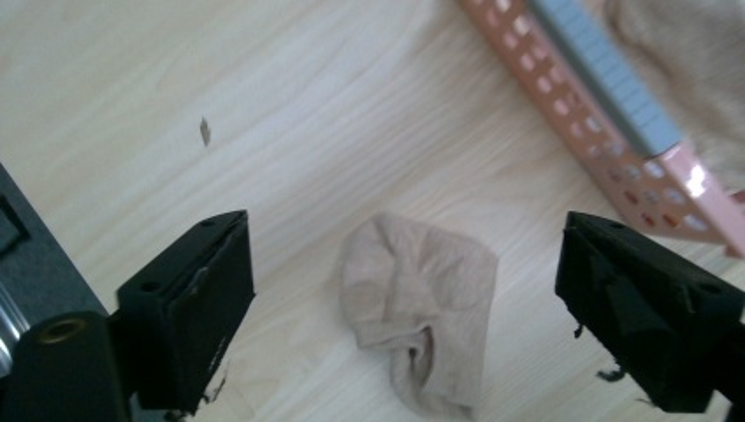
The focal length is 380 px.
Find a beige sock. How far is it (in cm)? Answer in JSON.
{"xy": [420, 271], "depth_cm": 22.5}
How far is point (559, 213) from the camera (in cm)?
22.4
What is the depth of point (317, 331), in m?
0.23
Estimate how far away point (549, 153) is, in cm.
22.5
